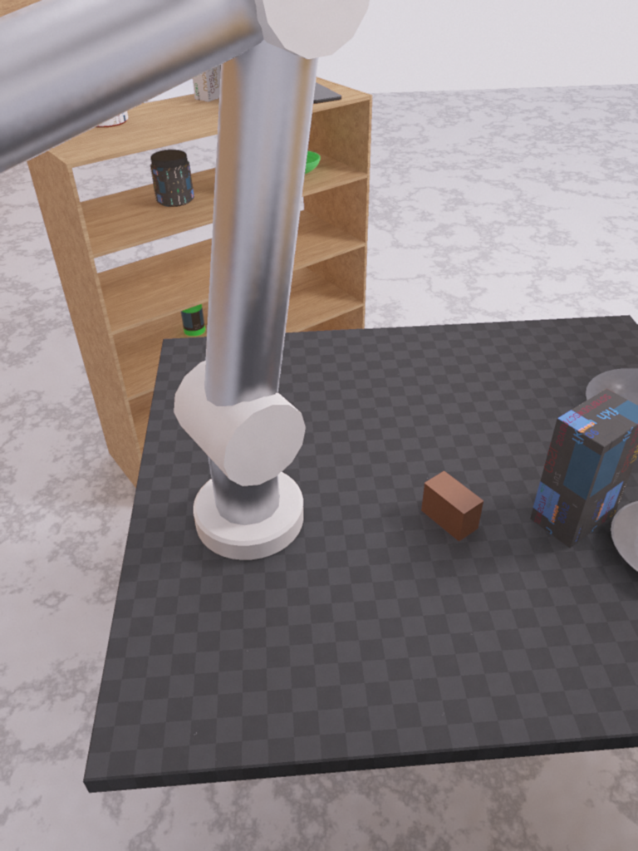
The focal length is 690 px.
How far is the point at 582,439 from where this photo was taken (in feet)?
2.564

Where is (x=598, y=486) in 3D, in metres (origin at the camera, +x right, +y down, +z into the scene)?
(0.332, 0.072, 0.817)

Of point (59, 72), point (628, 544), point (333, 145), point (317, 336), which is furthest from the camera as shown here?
point (333, 145)

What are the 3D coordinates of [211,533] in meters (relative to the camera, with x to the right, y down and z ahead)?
(-0.133, 0.134, 0.854)

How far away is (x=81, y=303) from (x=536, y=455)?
3.428ft

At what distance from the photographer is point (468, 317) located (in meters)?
2.499

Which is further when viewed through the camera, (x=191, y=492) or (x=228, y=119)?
(x=191, y=492)

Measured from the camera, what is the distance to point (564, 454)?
814mm

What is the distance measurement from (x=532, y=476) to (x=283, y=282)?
490 millimetres

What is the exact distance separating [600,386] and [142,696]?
2.687 feet

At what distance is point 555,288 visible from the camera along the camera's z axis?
2.654 metres

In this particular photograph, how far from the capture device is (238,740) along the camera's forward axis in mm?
689

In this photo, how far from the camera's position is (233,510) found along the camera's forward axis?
85.0 centimetres

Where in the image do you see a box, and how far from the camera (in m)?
(586,467), 0.793 m

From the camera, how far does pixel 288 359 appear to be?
1.204m

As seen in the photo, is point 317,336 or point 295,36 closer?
point 295,36

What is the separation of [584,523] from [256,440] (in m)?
0.424

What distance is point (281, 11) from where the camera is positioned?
0.523 metres
